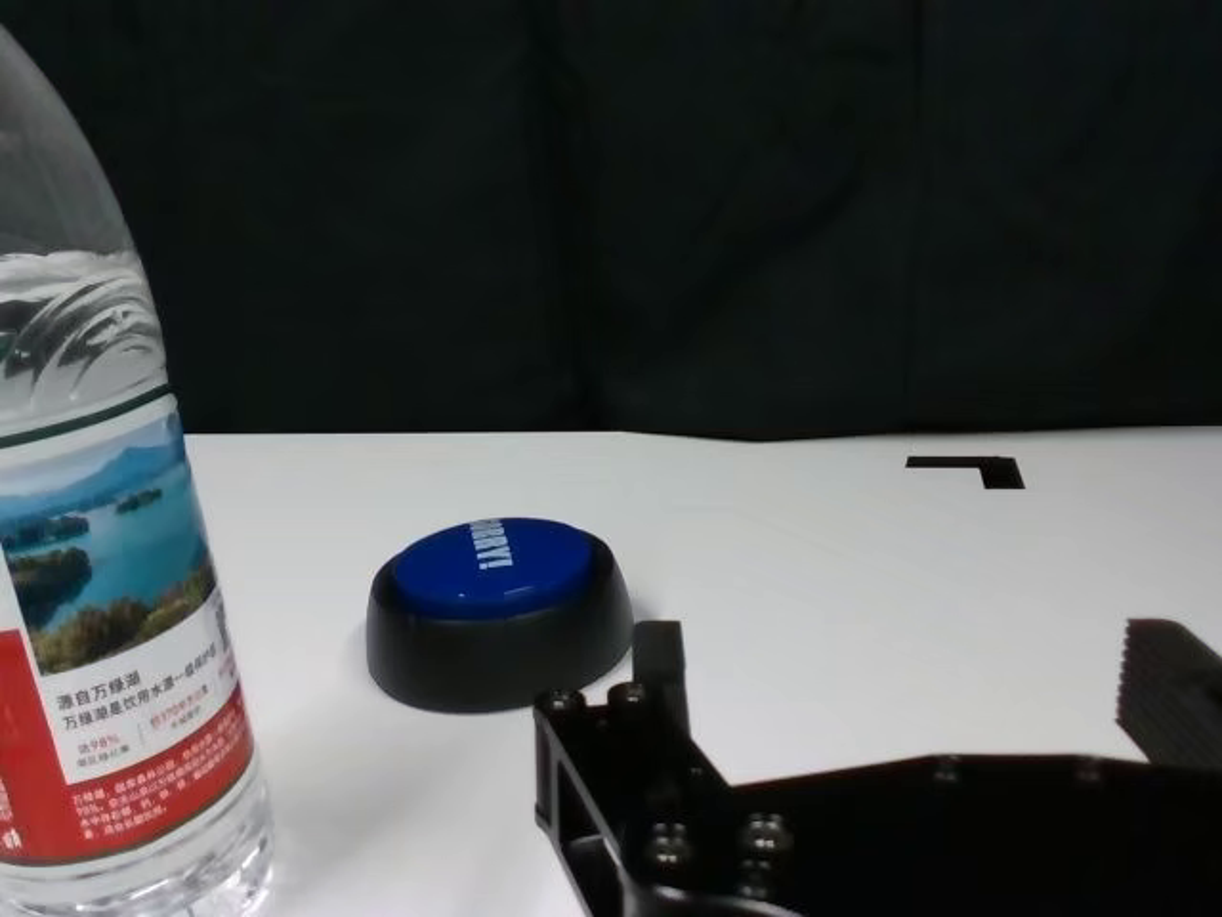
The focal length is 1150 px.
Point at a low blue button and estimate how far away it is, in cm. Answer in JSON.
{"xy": [489, 568], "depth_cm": 35.5}
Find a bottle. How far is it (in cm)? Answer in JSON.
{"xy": [134, 793], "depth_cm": 23.7}
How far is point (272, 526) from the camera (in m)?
0.509
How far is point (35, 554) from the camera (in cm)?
21.5
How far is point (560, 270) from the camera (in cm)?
59.4
